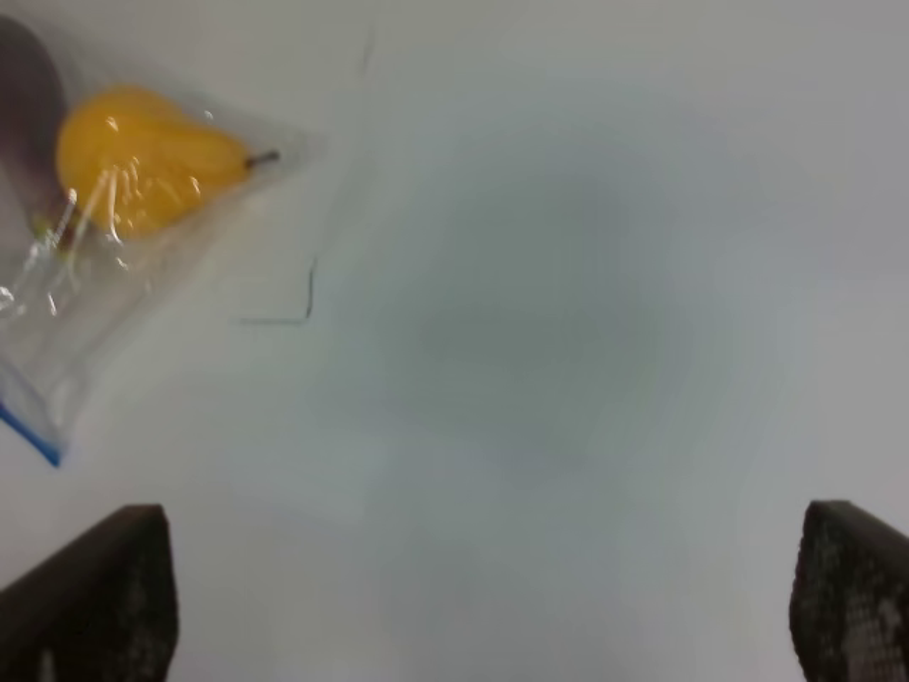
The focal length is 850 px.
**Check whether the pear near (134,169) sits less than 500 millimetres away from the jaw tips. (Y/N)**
Y

